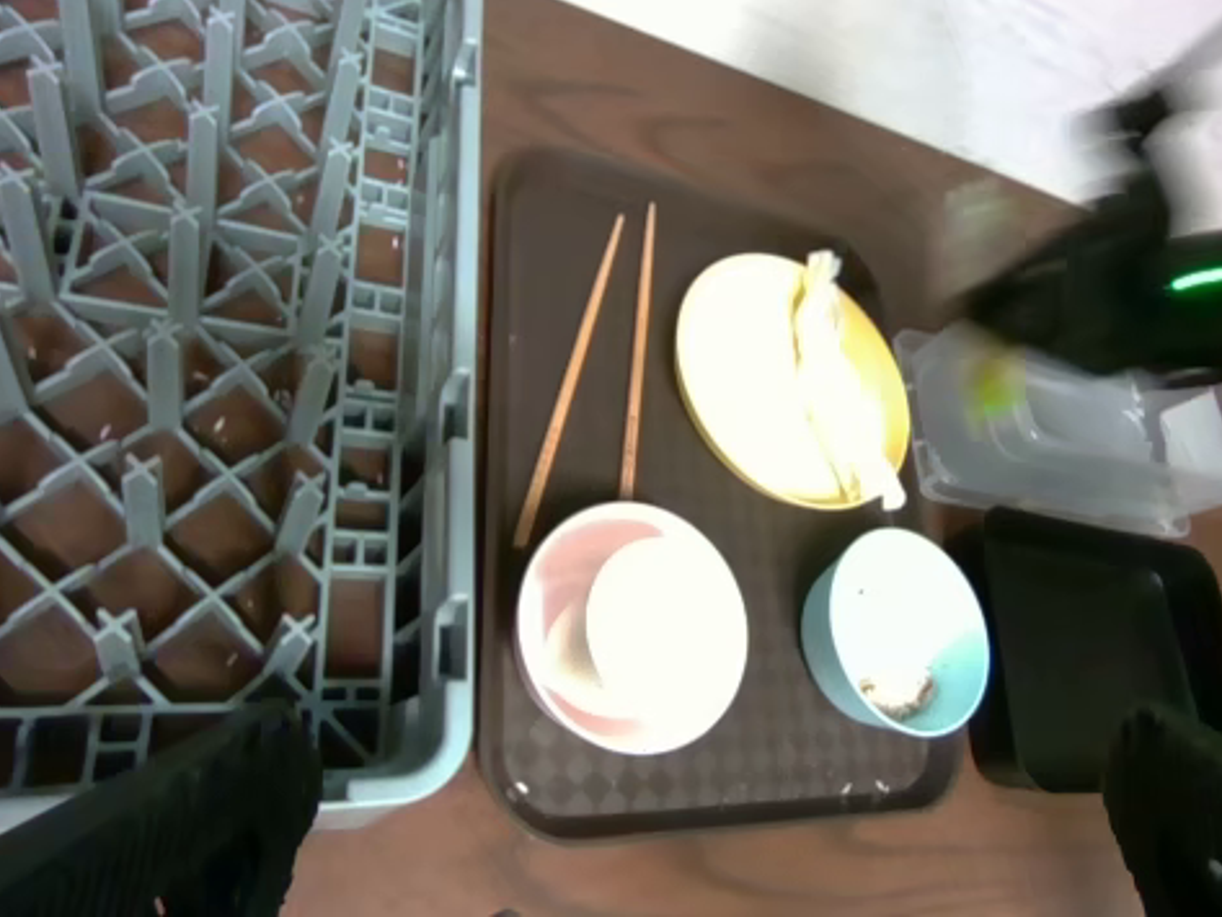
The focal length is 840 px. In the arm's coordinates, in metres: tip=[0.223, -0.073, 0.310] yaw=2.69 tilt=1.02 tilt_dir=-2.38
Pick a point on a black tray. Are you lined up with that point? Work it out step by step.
Black tray: at (789, 763)
Going straight down, the gripper lands at: (349, 826)
Gap right in the image ≈ 0.241 m
Gap up in the image ≈ 0.045 m
Image right, in the arm's axes = (cos(yaw), sin(yaw)) = (cos(2.69), sin(2.69)) = (-0.900, 0.436)
Image up, in the arm's axes = (-sin(yaw), cos(yaw)) = (-0.436, -0.900)
Move = gap right * image right + gap up * image up = 0.241 * (-0.900, 0.436) + 0.045 * (-0.436, -0.900) = (-0.237, 0.065) m
Target = tip + move = (0.223, -0.073) + (-0.237, 0.065) = (-0.014, -0.008) m
Distance to move = sqrt((-0.237)^2 + 0.065^2) = 0.246 m
Lined up (within 0.02 m)? 0.246 >= 0.02, so no
